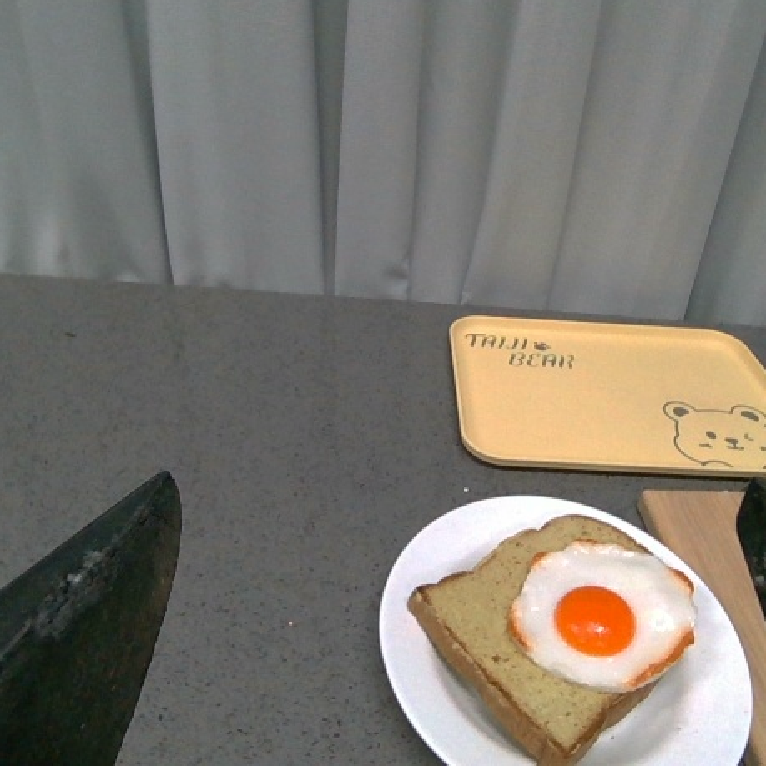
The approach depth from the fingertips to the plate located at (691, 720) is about 12.6 cm.
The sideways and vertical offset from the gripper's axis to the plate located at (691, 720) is 14.3 cm right and 25.1 cm down.
